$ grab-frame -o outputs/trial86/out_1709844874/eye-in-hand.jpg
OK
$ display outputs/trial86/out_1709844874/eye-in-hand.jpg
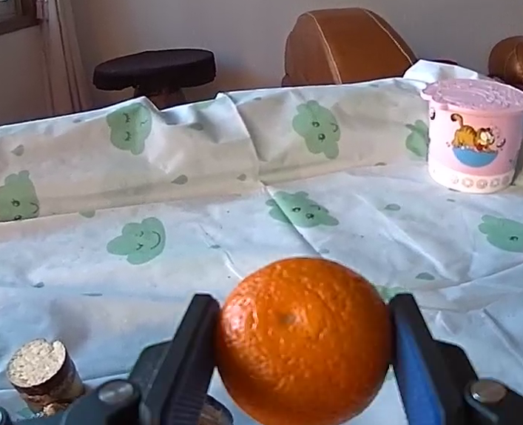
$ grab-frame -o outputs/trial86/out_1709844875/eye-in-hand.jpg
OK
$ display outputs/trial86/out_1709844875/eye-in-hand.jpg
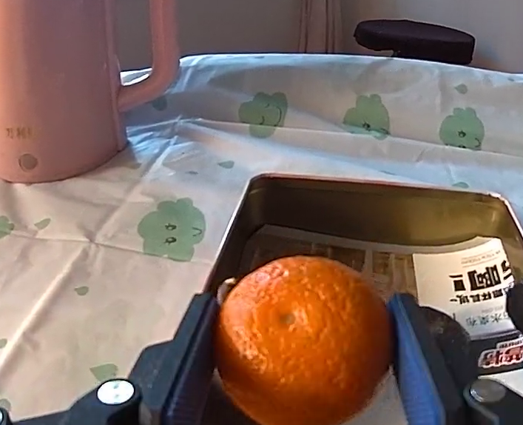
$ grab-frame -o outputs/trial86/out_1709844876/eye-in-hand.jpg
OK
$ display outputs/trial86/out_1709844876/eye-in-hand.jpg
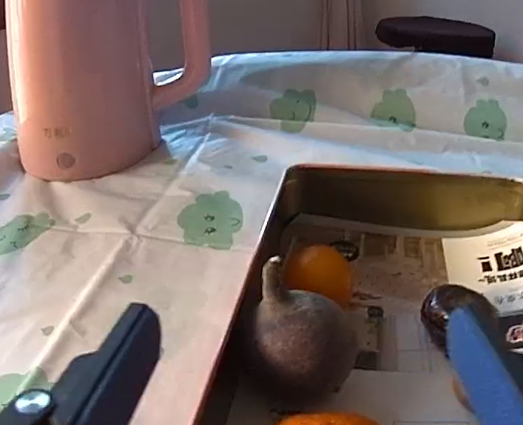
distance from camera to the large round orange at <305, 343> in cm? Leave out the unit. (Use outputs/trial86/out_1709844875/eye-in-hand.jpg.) 9.7
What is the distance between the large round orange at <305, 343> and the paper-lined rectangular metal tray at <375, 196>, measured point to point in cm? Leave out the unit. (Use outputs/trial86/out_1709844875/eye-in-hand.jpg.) 16.9
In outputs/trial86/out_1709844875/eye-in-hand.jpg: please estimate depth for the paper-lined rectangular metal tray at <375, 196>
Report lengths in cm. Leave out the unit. 25.2
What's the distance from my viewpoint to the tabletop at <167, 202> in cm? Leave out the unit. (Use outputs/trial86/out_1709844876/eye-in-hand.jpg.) 32.3
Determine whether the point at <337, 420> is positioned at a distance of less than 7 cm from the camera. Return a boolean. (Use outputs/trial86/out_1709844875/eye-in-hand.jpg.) false
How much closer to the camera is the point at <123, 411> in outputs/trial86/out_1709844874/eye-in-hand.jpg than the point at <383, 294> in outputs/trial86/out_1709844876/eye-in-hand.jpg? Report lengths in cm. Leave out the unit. 15.8
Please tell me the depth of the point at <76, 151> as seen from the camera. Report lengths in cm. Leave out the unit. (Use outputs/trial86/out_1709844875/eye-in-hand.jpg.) 35.1
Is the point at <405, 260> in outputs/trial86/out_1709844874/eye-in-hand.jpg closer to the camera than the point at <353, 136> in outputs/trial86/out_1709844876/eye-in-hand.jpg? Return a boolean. true
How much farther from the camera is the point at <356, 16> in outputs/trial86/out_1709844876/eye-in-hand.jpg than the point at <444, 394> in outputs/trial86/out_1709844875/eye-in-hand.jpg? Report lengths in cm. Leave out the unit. 213.3
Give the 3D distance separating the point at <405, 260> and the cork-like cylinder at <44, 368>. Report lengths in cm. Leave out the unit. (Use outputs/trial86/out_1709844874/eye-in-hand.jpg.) 22.2
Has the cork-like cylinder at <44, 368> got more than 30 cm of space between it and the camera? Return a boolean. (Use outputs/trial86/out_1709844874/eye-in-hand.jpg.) false
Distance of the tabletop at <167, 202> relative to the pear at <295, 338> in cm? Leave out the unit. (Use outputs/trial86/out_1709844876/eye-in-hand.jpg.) 19.2
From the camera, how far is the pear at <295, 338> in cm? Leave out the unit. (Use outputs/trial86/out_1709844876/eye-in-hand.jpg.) 15.6
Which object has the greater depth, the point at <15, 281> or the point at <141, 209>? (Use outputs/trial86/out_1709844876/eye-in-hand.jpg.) point at <141, 209>
